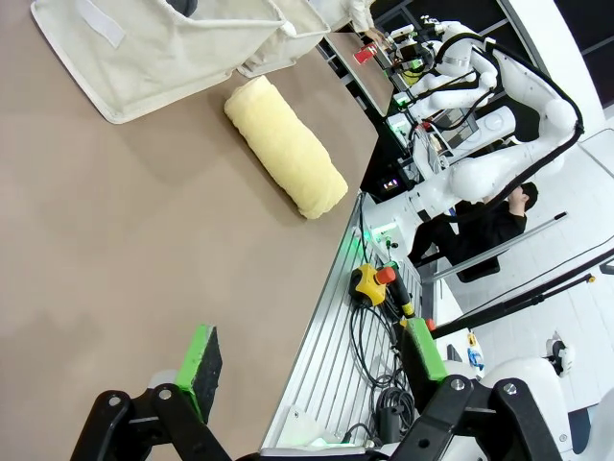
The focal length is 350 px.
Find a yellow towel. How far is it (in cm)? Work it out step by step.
Location: (285, 146)
Edges: (238, 88), (333, 206)
Span in the image = sqrt((333 - 238)**2 + (206 - 88)**2) = 151 px
Physical span ~ 21.1 cm
Distance from the camera = focal length * physical span / span in the image = 350 * 21.1 / 151 = 48.9 cm
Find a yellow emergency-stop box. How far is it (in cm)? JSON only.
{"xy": [369, 283], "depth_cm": 80.4}
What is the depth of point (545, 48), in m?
2.758
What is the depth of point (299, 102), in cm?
69.3
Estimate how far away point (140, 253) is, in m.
0.283
